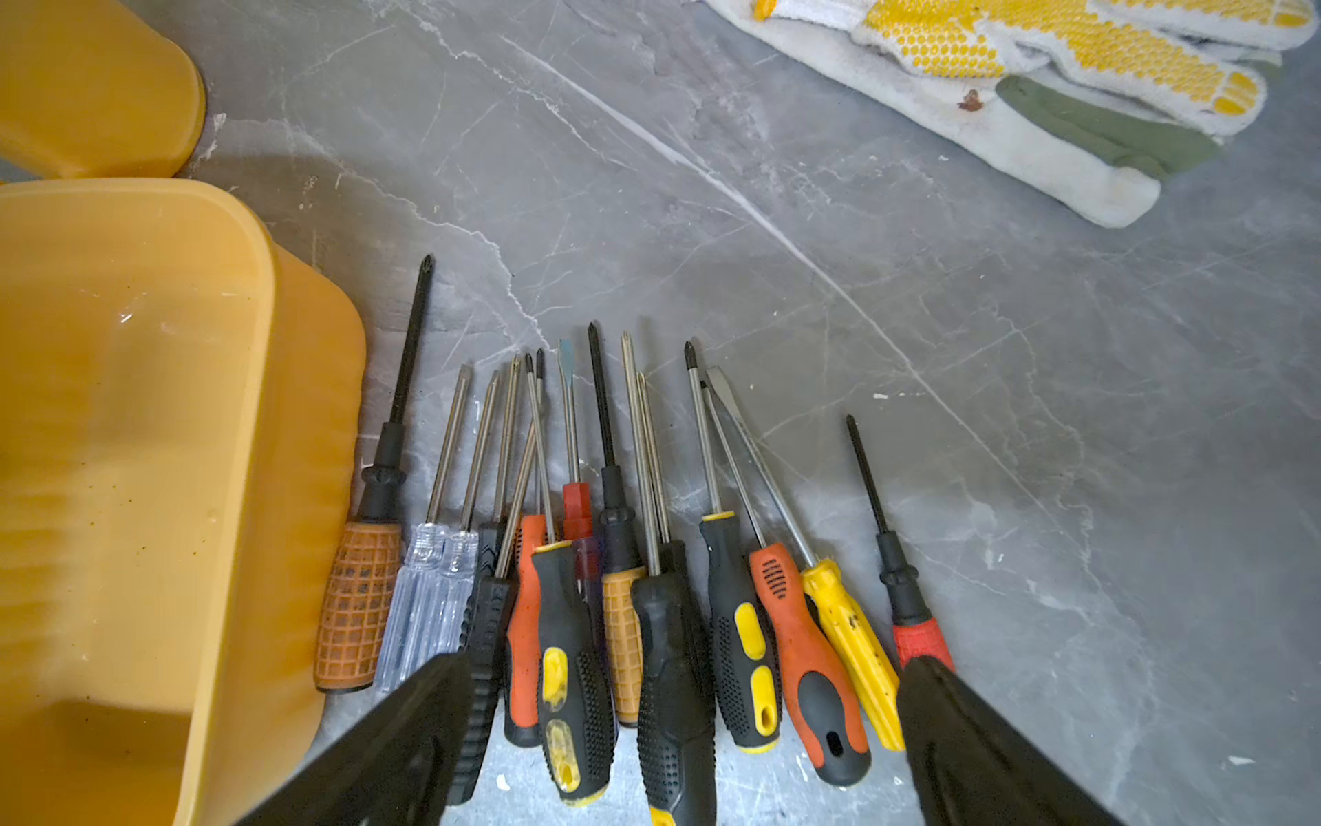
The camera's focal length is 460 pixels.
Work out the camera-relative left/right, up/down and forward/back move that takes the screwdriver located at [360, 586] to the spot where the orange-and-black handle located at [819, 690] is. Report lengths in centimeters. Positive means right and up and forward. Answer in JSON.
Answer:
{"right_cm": 18.7, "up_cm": -2.9, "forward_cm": -2.0}
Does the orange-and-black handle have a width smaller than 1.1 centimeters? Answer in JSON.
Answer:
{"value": false}
